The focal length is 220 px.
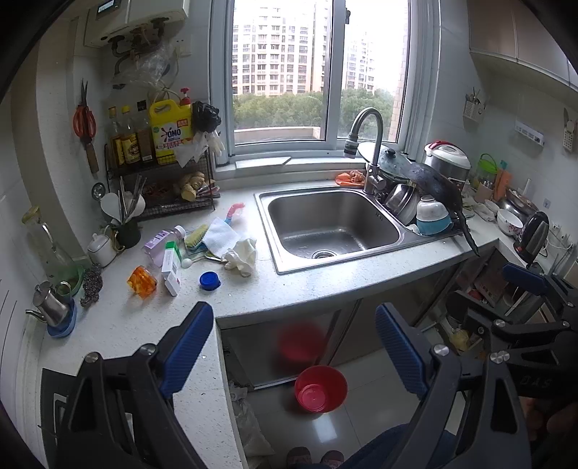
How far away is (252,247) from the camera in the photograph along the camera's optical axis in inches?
18.03

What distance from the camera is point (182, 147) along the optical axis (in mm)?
536

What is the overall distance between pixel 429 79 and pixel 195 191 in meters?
1.16

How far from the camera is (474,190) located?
93.8 cm

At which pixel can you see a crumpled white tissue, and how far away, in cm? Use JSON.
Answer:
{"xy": [240, 254], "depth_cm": 45.4}

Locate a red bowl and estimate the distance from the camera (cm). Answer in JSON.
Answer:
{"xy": [320, 388], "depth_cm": 84.4}

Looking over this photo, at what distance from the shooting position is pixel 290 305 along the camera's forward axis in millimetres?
410

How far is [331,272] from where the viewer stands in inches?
18.66

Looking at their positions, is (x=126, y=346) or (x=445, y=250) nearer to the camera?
(x=126, y=346)

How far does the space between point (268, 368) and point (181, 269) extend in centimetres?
46.3

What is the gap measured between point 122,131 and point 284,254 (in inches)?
24.72

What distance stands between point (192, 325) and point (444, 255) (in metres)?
0.65

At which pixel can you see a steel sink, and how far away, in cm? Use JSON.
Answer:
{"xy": [334, 225], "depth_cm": 88.2}

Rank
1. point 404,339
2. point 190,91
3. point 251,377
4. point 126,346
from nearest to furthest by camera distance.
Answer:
1. point 404,339
2. point 126,346
3. point 190,91
4. point 251,377

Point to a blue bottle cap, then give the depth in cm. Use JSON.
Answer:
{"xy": [209, 280], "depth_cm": 42.3}

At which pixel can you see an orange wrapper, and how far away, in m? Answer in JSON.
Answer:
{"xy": [141, 281], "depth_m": 0.368}

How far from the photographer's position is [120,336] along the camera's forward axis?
1.005 feet

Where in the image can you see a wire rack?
[162,188]

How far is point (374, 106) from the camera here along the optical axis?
854 mm

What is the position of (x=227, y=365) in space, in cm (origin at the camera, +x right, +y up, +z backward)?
(-18.6, -35.8, -54.7)

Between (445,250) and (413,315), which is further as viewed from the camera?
(413,315)

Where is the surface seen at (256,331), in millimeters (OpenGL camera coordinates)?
(-77, -194, -450)

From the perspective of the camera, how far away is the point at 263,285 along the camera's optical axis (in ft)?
1.46
